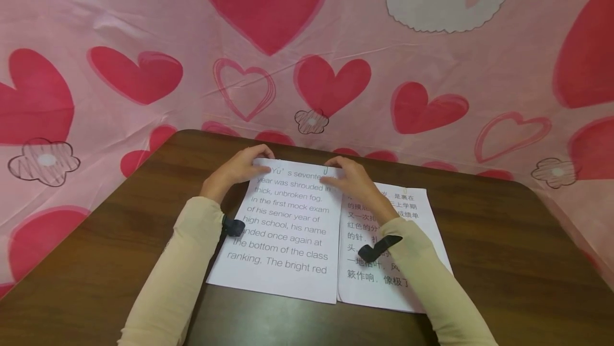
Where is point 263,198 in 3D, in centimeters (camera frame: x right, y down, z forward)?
(-9.7, 6.4, 48.7)

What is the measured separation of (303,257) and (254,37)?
47.2 centimetres

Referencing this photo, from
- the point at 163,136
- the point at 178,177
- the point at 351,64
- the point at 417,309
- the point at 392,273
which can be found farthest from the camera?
the point at 163,136

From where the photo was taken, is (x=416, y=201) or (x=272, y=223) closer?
(x=272, y=223)

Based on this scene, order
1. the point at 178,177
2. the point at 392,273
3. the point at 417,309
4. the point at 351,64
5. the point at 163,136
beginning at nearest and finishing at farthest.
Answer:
the point at 417,309 → the point at 392,273 → the point at 351,64 → the point at 178,177 → the point at 163,136

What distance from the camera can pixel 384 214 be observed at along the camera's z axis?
0.392 m

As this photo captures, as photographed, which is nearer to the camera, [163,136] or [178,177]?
[178,177]

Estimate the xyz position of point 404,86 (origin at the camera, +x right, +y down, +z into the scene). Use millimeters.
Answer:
(204, -200, 467)

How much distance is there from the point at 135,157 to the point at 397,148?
2.125ft

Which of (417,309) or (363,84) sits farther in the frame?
(363,84)

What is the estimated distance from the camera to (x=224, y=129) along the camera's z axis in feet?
2.029

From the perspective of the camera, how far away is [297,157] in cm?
60.5

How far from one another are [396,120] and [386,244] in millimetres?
325

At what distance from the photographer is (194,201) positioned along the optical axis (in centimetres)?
35.2

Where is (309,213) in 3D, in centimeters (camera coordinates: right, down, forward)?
(0.4, 9.8, 47.2)

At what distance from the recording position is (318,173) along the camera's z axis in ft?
1.665

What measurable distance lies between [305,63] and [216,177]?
0.307 meters

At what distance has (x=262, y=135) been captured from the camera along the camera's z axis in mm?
623

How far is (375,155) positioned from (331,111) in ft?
0.649

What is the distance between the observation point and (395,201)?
526 mm

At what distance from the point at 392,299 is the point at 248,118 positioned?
533 mm

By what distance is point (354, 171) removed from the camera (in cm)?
44.0

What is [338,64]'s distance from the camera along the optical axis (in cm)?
44.4
